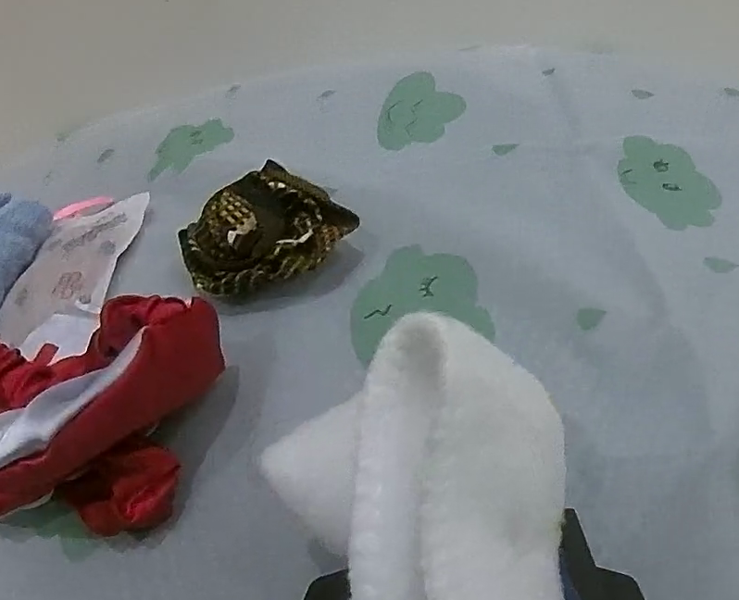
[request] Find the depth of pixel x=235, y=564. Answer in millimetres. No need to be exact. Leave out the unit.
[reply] 125
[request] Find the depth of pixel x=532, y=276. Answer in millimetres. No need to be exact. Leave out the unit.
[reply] 181
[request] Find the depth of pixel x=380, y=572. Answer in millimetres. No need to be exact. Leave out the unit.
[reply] 82
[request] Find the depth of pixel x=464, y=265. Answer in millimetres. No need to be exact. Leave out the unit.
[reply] 191
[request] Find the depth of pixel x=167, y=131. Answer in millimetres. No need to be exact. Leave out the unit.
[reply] 329
